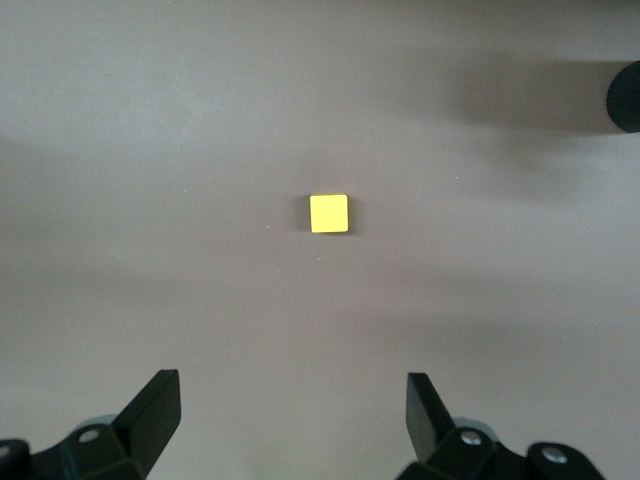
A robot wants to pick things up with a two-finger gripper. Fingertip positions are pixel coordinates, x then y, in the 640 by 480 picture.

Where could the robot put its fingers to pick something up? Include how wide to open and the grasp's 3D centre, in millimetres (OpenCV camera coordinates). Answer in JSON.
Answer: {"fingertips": [[305, 211], [354, 211]], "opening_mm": 68, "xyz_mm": [10, -42, 546]}

